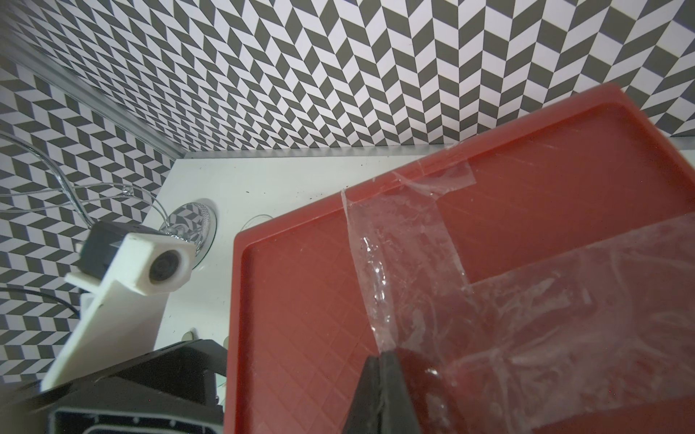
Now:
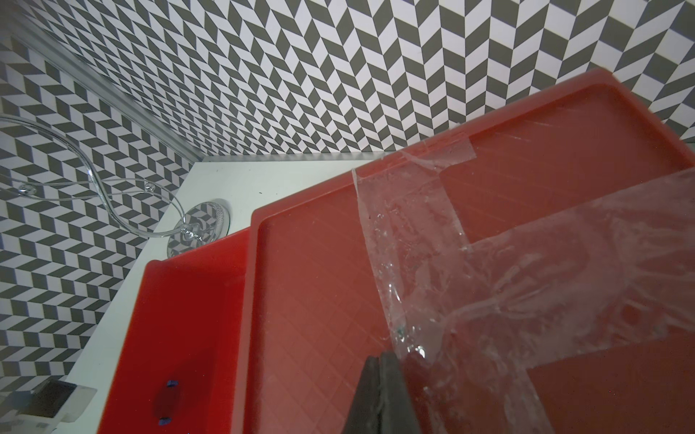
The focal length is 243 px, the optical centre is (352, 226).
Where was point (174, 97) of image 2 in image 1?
[148, 91]
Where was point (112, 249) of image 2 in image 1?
hidden
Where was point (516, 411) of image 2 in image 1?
out of view
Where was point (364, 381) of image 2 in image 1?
on the gripper
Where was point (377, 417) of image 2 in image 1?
on the gripper
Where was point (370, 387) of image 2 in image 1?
on the gripper
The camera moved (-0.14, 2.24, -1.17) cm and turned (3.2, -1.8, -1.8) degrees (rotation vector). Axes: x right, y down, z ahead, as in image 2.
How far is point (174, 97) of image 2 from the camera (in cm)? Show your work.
In image 1: (148, 91)
Lens distortion: small, but non-square pixels can throw off triangulation
Depth ≈ 52.3 cm
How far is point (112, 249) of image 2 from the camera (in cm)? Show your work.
In image 1: hidden, so can't triangulate
Depth ≈ 61.2 cm
